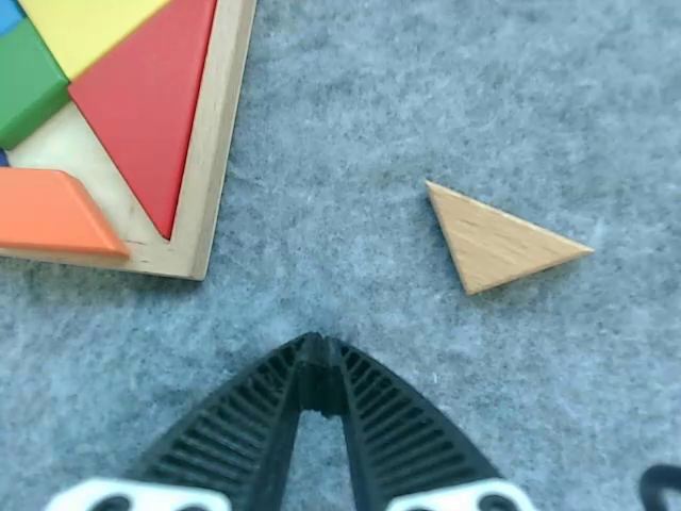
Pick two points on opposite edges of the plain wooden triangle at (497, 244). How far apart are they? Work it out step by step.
True size ≈ 2.2 cm
Edge pixels: (478, 291), (510, 214)
Size in pixels = √((510 − 478)² + (291 − 214)²) = 83 px
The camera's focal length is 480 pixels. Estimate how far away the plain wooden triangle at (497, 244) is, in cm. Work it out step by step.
Depth = focal length × true size ÷ size in pixels = 480 × 2.2 ÷ 83 = 12.7 cm
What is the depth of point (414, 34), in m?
0.15
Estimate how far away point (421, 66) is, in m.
0.15
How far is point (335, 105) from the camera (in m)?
0.15
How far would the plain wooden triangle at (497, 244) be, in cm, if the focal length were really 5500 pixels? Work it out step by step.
Depth = focal length × true size ÷ size in pixels = 5500 × 2.2 ÷ 83 = 145.8 cm
